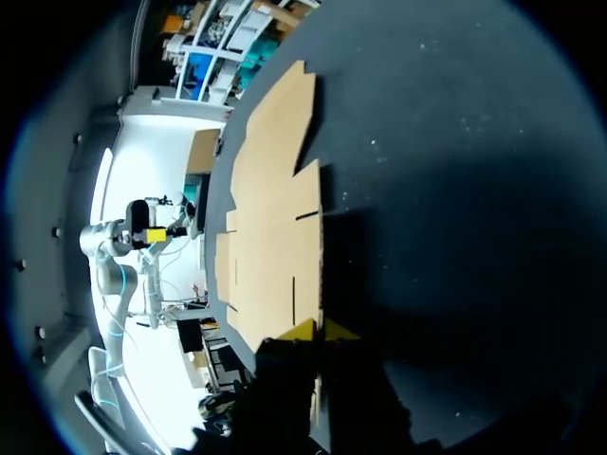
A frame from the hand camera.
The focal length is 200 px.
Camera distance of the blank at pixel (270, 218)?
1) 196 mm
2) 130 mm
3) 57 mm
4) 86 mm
1) 196 mm

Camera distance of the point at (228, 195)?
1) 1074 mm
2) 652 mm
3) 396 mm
3) 396 mm

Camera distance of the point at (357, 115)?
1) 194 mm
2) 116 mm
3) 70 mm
2) 116 mm

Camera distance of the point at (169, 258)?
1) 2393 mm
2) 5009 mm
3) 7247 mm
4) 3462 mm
1) 2393 mm

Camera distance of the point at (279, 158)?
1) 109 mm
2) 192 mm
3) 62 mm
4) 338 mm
2) 192 mm

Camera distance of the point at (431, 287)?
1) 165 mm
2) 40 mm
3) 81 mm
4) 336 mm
3) 81 mm

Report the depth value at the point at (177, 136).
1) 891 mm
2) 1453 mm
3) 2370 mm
3) 2370 mm

